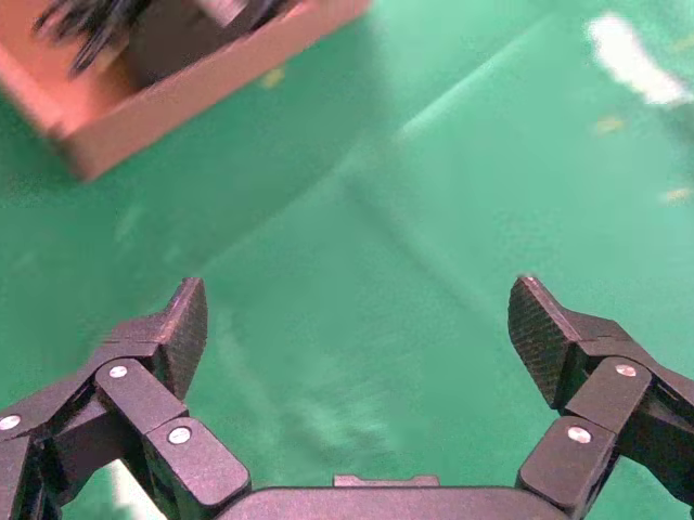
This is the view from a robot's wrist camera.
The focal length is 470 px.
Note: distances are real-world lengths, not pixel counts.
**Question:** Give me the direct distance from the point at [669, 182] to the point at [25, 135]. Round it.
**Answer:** 43 centimetres

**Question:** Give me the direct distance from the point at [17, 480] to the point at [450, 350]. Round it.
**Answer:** 23 centimetres

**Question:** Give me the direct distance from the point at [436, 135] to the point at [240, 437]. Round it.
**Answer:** 23 centimetres

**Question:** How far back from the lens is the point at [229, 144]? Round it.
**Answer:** 29 centimetres

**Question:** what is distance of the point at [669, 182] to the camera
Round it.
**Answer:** 34 centimetres

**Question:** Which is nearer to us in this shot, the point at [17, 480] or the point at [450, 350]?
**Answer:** the point at [17, 480]

